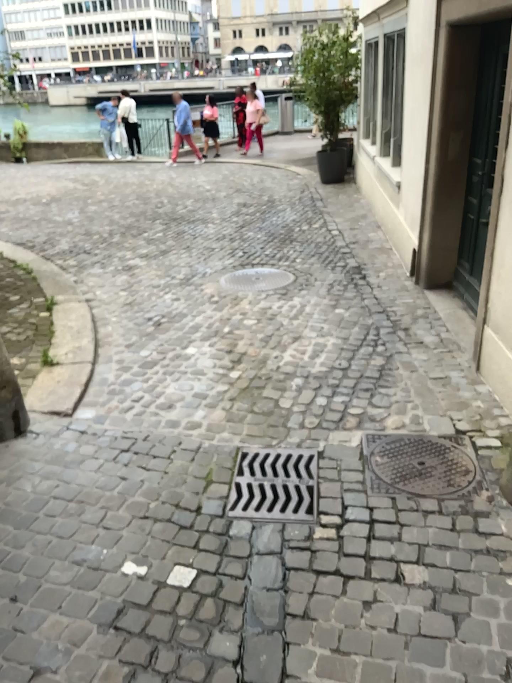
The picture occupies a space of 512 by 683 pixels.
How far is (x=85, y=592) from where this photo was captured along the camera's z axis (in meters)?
1.95

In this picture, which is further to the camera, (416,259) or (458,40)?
(416,259)

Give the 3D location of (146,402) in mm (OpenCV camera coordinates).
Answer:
(-613, 390, 3254)

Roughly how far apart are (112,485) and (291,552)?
0.85 meters

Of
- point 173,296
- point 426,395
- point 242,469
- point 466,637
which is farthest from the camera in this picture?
point 173,296

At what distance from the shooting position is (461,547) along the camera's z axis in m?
2.12

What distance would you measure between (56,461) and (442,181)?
11.2ft

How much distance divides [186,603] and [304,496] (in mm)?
743

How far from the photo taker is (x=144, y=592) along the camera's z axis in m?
1.96

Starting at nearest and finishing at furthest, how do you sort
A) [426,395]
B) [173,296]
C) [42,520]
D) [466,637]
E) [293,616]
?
[466,637] → [293,616] → [42,520] → [426,395] → [173,296]

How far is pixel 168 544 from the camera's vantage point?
219 cm

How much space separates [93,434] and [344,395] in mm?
1401

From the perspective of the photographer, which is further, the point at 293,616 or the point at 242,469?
the point at 242,469

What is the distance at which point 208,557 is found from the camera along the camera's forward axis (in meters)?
2.13

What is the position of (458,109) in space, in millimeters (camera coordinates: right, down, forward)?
(1489, -1640, 4195)

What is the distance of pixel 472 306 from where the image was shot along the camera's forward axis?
4484 millimetres

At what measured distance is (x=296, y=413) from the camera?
10.3ft

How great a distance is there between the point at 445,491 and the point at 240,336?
1943mm

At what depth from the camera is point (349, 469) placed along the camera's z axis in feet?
8.68

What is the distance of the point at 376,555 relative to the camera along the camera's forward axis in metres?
2.11

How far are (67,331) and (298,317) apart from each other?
169 cm

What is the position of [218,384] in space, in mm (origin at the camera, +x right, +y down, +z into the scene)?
(-217, 300, 3436)

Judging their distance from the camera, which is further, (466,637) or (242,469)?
(242,469)
